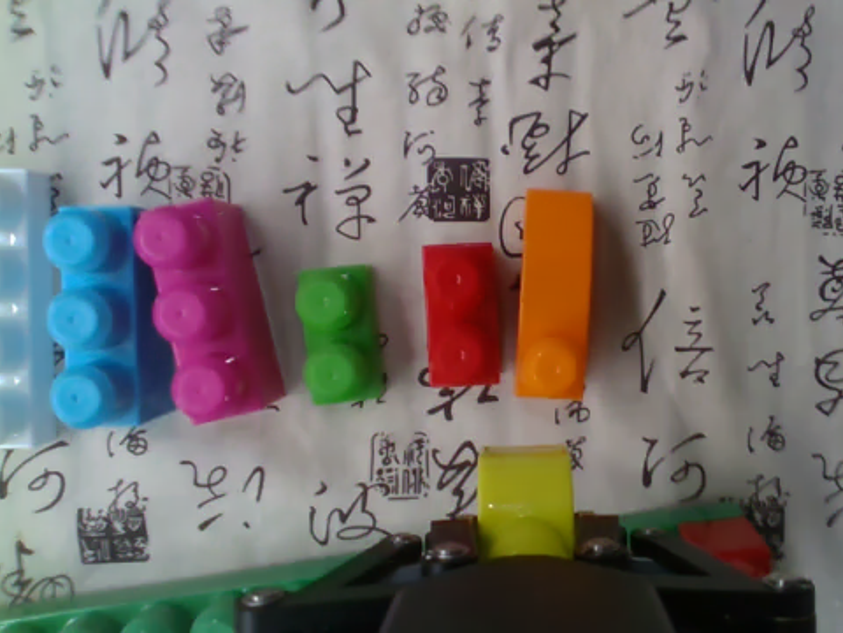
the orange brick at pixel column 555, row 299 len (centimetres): 9.4
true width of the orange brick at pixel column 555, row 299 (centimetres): 3.0
